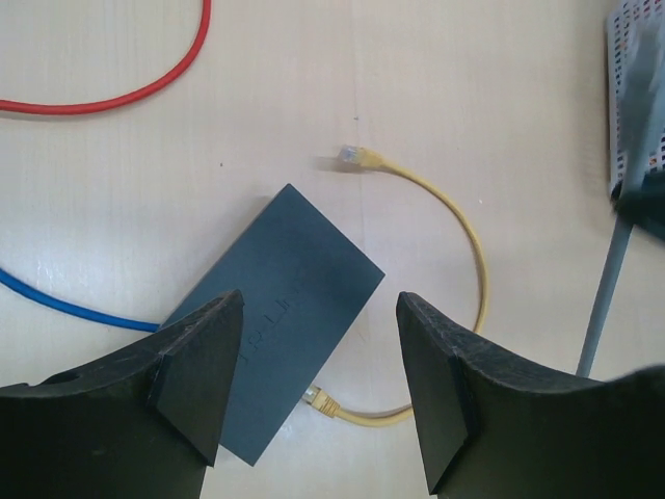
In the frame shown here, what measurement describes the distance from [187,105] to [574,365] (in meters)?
0.460

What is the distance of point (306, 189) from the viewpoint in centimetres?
32.5

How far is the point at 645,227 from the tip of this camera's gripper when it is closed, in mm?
131

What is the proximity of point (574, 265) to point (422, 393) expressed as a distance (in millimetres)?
431

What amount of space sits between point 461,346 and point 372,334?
0.249 meters

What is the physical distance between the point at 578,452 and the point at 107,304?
0.885ft

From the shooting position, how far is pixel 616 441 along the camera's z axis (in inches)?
1.59

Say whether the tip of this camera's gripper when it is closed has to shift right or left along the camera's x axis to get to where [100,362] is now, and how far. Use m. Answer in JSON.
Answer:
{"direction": "left", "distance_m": 0.043}

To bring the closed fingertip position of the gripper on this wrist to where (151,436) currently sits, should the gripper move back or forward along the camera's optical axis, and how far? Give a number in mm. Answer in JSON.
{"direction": "back", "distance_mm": 71}

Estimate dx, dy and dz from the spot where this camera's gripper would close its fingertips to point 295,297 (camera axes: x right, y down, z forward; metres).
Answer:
(-0.022, 0.013, 0.131)

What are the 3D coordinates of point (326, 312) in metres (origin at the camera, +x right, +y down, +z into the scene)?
(-0.006, 0.040, 0.285)

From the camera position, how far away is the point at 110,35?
27.4 centimetres

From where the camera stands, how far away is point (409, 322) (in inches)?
5.13

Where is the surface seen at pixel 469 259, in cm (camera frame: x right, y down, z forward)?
(12.9, 0.4, 39.3)

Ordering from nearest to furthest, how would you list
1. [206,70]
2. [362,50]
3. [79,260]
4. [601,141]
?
[79,260] → [206,70] → [362,50] → [601,141]

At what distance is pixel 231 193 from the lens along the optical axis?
0.977 feet

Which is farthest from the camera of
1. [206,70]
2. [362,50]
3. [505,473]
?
[362,50]

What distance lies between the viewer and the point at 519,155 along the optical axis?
444 mm

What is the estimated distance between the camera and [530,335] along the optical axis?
16.48 inches

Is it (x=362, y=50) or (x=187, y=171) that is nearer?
(x=187, y=171)

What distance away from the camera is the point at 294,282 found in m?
0.281

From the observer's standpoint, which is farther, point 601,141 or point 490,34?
point 601,141

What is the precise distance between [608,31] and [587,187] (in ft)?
0.777

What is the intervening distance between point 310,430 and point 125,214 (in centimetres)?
20.1

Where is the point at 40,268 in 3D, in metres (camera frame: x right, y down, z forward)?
(-0.177, 0.008, 0.241)

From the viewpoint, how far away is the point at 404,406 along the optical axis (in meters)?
0.342

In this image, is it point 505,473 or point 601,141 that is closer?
point 505,473
